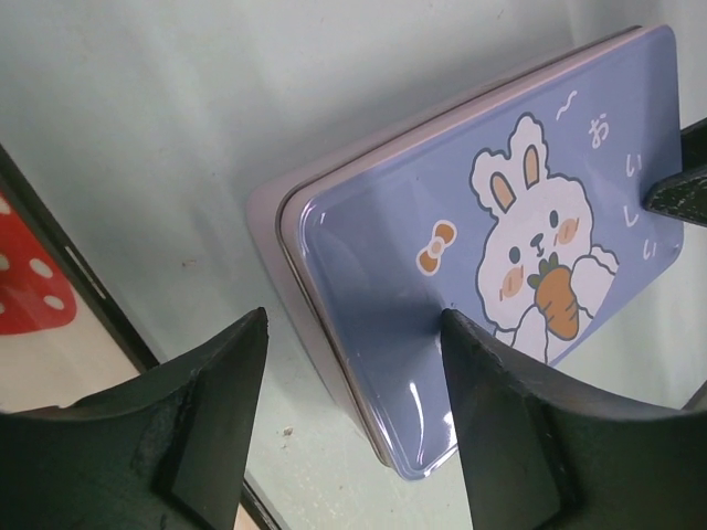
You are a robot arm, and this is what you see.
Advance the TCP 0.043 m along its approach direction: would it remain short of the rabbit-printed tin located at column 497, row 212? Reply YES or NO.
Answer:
NO
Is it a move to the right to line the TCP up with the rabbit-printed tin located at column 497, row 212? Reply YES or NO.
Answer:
YES
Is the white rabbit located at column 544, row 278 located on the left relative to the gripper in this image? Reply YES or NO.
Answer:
NO
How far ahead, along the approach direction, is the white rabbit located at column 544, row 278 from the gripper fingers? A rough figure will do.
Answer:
1 in
